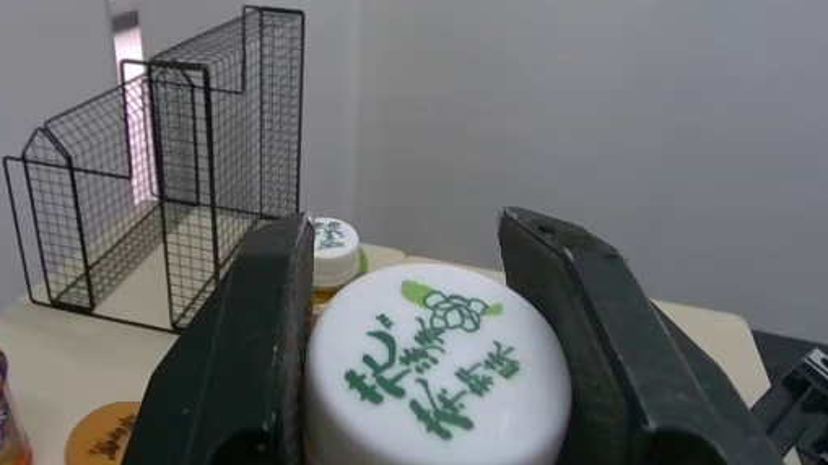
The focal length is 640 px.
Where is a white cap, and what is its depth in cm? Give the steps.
Position in the image: (438, 379)
Edges: (305, 410), (568, 410)
Apparent size = 568 - 305 = 263 px
True size ~ 2.9 cm
Depth = focal length * true size / apparent size = 640 * 2.9 / 263 = 7.1 cm
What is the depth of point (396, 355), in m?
0.07
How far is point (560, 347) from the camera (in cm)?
7.5
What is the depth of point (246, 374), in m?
0.06
